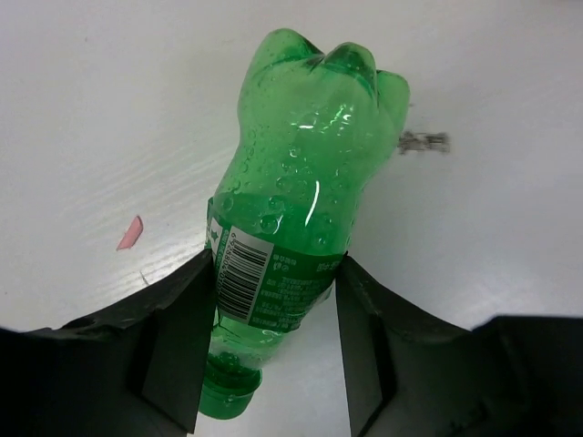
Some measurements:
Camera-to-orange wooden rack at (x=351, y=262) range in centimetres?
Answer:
I don't see any orange wooden rack in this image.
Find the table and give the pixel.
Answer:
(x=109, y=109)
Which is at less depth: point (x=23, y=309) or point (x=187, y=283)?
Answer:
point (x=187, y=283)
